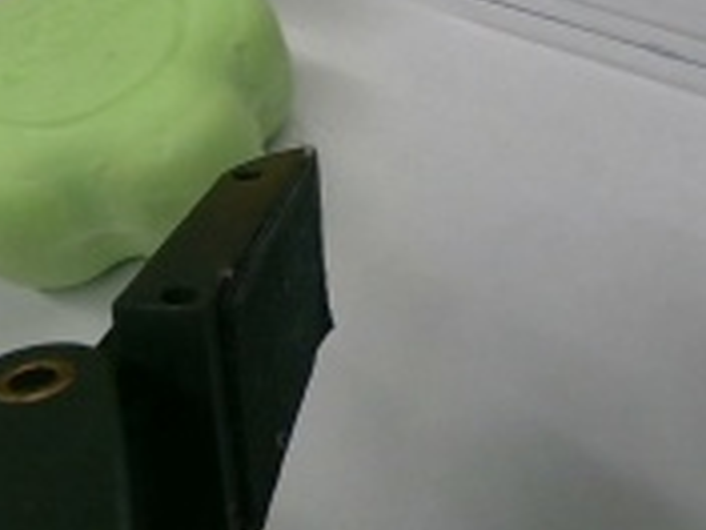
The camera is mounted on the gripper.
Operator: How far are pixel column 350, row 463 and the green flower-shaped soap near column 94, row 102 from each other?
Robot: 6.8 cm
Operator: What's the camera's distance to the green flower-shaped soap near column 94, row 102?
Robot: 14.0 cm
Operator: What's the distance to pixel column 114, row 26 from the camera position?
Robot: 14.8 cm
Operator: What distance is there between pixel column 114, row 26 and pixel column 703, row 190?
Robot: 10.7 cm
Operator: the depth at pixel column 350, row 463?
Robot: 13.9 cm
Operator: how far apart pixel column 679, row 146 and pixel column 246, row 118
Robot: 8.1 cm
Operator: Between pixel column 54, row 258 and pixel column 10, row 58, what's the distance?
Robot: 3.3 cm
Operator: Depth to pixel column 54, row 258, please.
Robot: 14.9 cm
